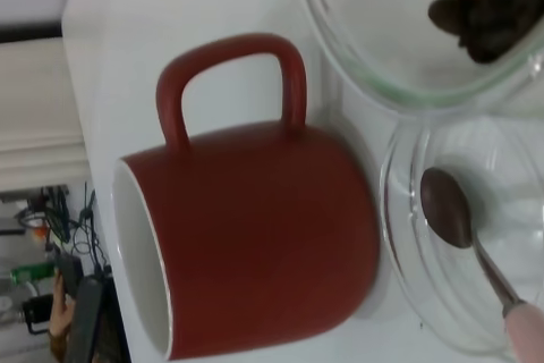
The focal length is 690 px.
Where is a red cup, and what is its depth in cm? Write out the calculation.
Pixel: (248, 225)
Opposite edges: (198, 48), (278, 343)
Apparent size = sqrt((278 - 198)**2 + (343 - 48)**2) = 306 px
Real size ~ 11.3 cm
Distance from the camera = focal length * real size / apparent size = 690 * 11.3 / 306 = 25.5 cm
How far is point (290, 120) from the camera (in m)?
0.269
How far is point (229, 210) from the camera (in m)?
0.241
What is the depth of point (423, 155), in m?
0.236
